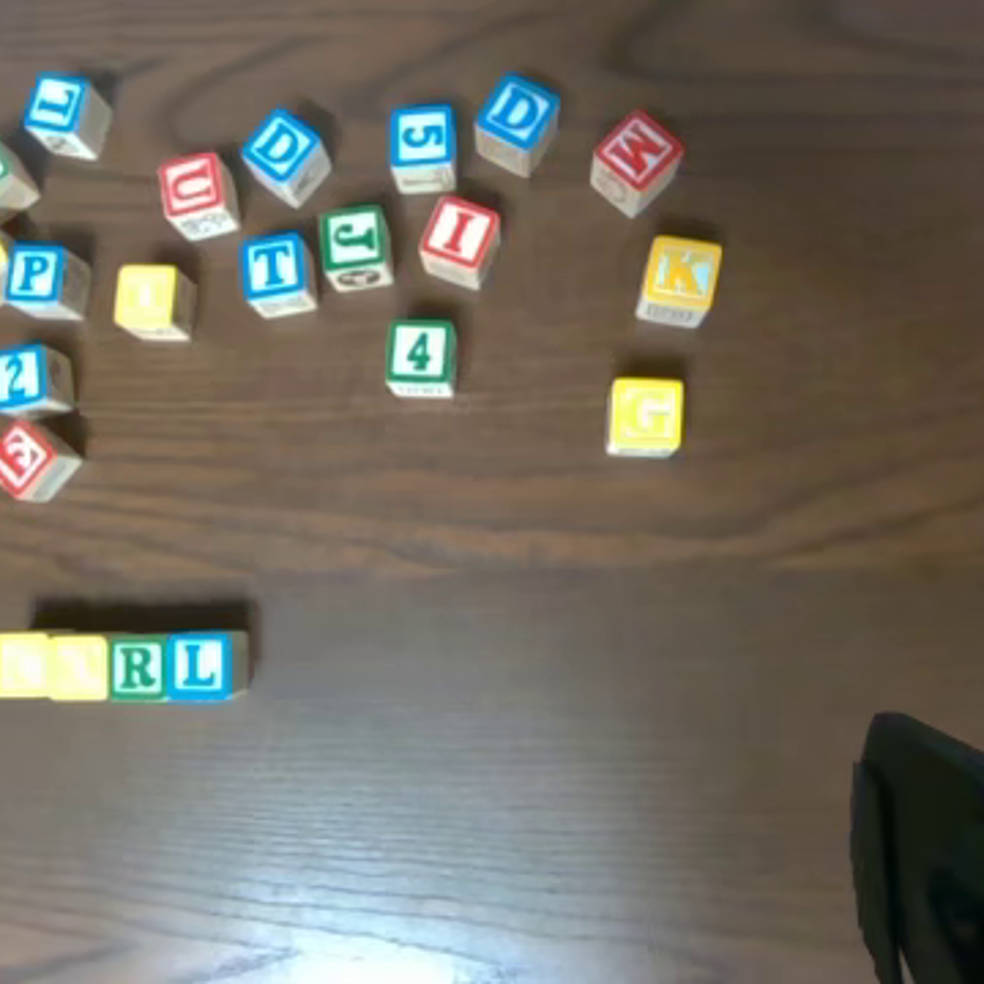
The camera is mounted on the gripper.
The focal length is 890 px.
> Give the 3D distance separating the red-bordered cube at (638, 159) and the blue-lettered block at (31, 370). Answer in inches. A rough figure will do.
12 inches
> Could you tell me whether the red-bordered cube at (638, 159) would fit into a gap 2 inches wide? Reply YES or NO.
YES
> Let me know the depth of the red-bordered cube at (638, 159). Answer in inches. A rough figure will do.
16 inches
